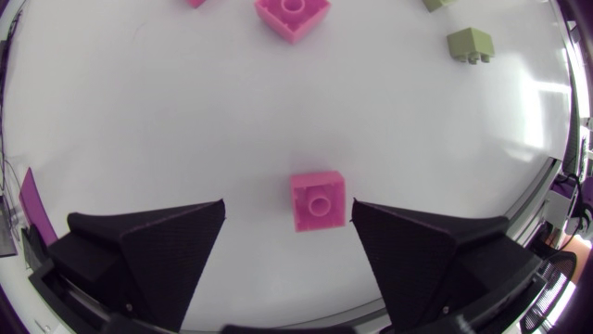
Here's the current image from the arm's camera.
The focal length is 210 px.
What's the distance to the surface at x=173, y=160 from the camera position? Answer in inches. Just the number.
5.3
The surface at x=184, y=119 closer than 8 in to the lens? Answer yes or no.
Yes
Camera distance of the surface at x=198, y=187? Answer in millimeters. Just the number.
139
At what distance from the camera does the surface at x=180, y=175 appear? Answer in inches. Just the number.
5.4
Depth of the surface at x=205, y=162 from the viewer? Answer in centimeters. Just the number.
13.6
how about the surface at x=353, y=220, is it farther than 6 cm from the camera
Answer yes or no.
Yes
